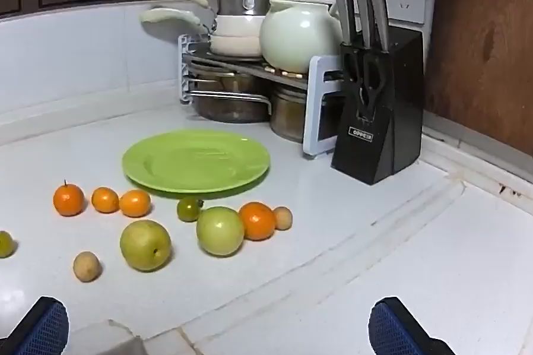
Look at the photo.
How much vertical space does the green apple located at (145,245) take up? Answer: 1.8 inches
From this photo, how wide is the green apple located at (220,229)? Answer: 1.8 inches
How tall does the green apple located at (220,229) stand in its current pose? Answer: 1.7 inches
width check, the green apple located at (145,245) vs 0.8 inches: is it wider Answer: yep
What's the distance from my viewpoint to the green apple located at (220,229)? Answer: 13.8 inches
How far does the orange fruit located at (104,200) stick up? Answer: 1.0 inches
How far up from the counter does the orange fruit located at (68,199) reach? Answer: 1.2 inches
